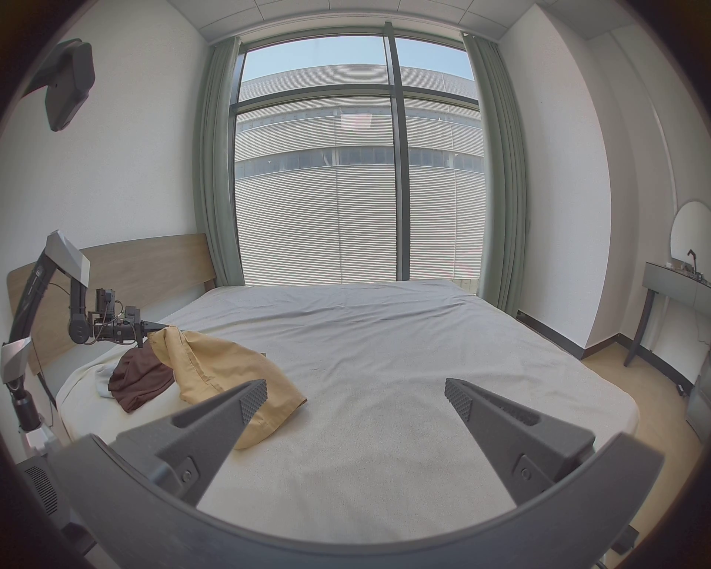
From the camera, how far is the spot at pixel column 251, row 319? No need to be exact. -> about 85 cm
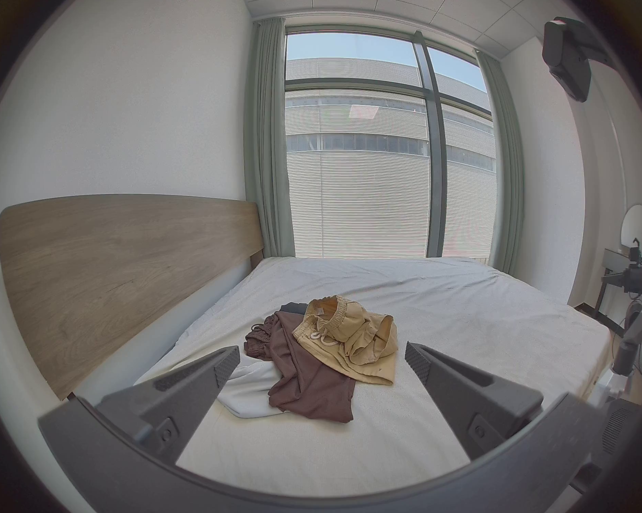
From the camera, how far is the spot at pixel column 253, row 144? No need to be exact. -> about 124 cm
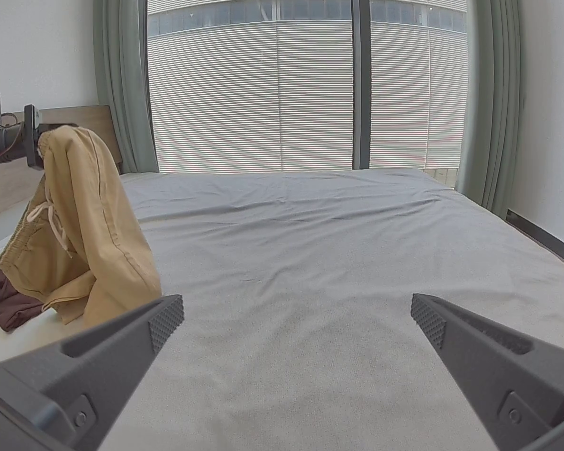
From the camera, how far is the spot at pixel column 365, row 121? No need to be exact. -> about 132 cm
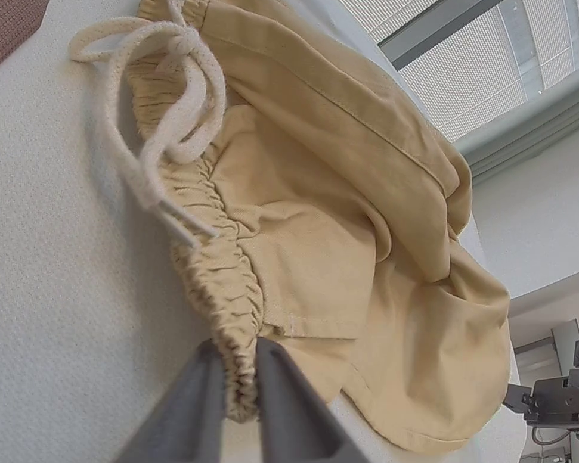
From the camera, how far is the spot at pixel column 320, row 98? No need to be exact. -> about 14 cm
